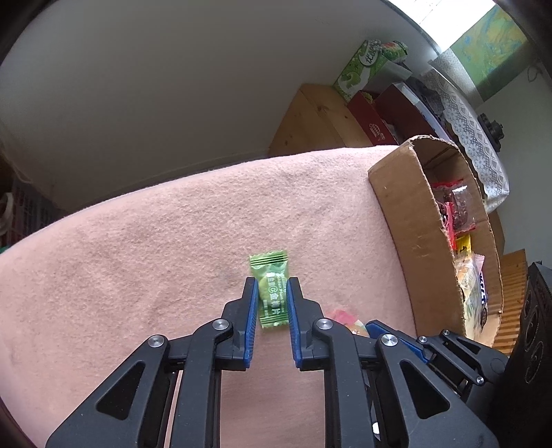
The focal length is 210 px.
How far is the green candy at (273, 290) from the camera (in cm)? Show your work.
Physical span ≈ 4.7 cm
Edges: (267, 253), (280, 326)
Span in the image = √((280 − 267)² + (326 − 253)²) = 74 px
Depth = focal length × physical span / span in the image = 210 × 4.7 / 74 = 13.3 cm
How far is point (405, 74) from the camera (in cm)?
49.4
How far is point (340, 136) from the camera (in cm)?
56.5
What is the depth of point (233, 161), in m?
0.929
